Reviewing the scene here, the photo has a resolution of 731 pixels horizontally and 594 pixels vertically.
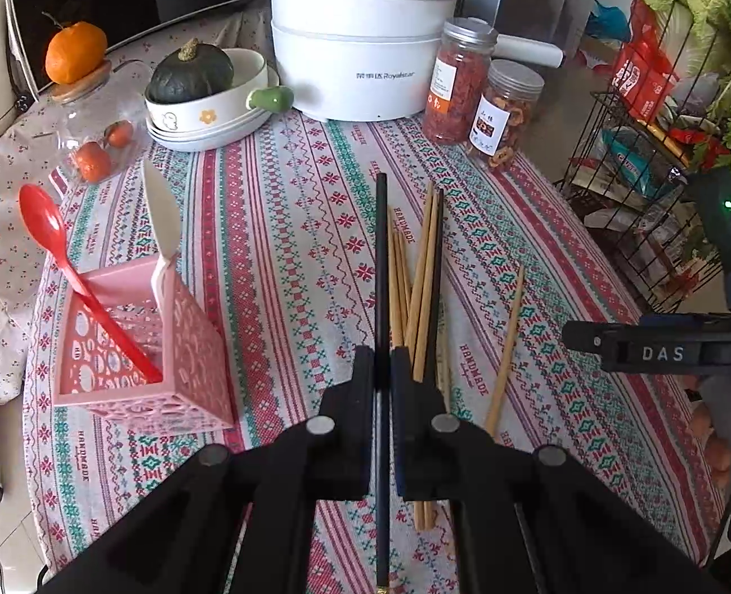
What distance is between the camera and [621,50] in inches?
10.54

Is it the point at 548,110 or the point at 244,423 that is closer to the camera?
the point at 244,423

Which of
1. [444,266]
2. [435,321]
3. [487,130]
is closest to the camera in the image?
[435,321]

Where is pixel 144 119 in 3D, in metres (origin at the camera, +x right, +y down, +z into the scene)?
(-0.292, -0.222, 0.338)

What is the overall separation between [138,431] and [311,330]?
0.155 m

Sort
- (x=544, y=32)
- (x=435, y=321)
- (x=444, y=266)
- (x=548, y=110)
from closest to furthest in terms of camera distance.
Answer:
(x=435, y=321) → (x=444, y=266) → (x=544, y=32) → (x=548, y=110)

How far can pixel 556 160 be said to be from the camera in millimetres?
928

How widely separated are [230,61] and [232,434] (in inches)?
14.77

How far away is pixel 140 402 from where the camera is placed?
13.4cm

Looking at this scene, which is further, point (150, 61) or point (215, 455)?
point (150, 61)

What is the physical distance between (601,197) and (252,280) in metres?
0.491

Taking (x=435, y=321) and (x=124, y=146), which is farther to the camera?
(x=124, y=146)

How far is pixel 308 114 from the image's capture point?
38.6 cm

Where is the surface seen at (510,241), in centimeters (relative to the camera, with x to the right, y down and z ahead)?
(13.5, -5.1, 30.1)

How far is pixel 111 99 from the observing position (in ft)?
0.890

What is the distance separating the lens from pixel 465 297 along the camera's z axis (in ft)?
0.887

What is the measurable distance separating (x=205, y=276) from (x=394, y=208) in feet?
0.591

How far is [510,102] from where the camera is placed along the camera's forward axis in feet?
0.905

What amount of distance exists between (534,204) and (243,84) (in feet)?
1.095

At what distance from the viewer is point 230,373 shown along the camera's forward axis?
0.749 feet

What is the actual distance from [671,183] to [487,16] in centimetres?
38.8

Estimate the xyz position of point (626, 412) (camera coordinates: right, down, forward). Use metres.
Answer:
(0.210, 0.100, 0.212)

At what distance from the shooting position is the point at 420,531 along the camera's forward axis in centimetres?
18.0
